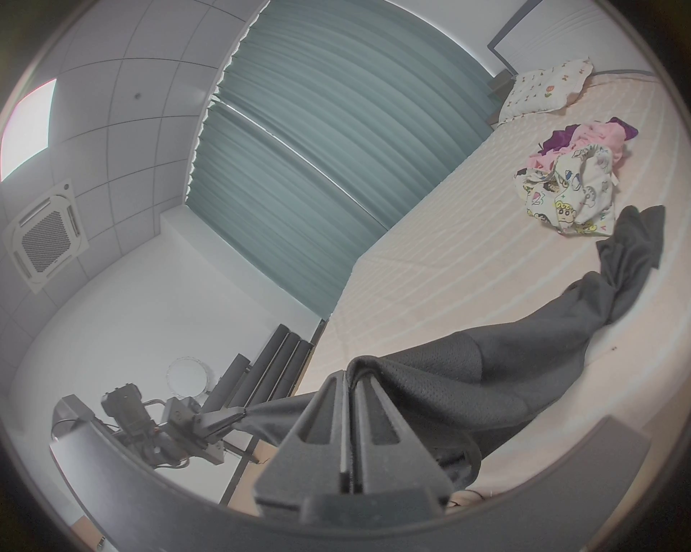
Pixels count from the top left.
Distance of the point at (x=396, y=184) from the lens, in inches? Roughly 60.6 in.
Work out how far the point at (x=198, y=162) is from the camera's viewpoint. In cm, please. Roughly 182.5 cm.
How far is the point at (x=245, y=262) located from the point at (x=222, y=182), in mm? Roughly 1147 mm.
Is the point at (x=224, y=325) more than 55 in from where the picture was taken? Yes.
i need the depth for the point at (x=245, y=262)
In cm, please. Roughly 251.3 cm.
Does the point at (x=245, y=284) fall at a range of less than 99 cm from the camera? No.
